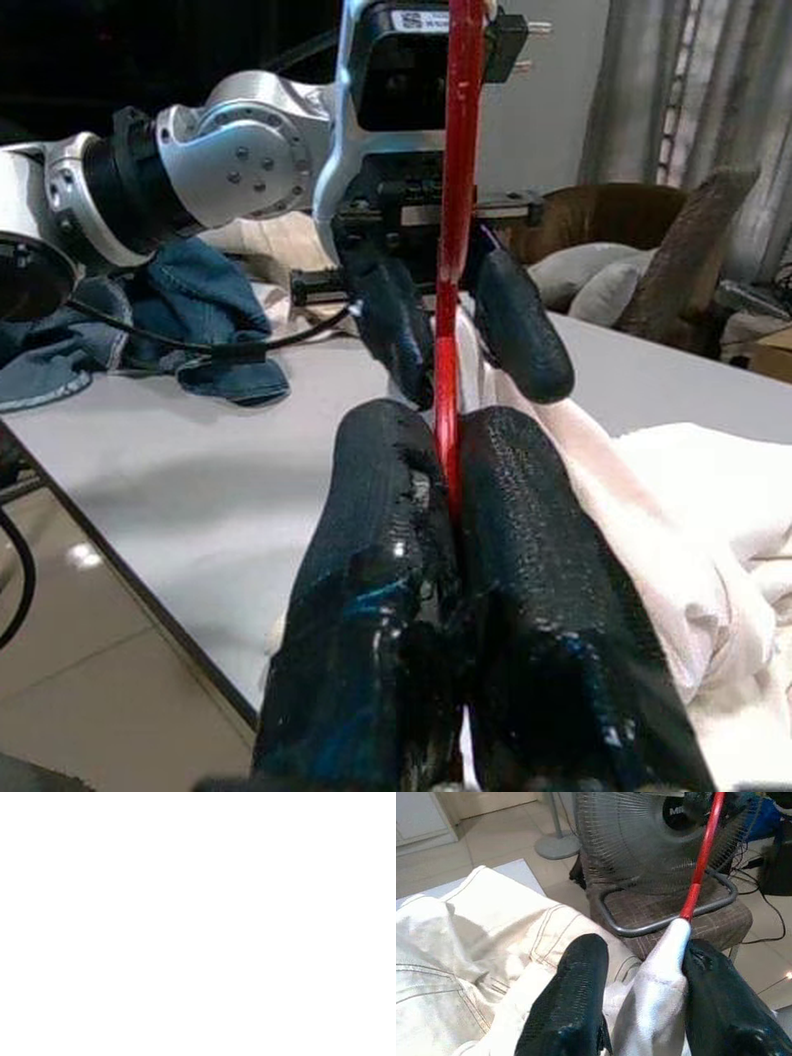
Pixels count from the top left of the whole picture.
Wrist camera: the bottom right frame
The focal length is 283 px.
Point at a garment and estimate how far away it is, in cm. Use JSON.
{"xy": [649, 1038], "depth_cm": 7.9}
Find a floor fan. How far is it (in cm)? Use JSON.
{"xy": [656, 820], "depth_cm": 62.8}
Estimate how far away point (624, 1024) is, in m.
0.082
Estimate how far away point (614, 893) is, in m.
0.943
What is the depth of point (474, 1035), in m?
0.289
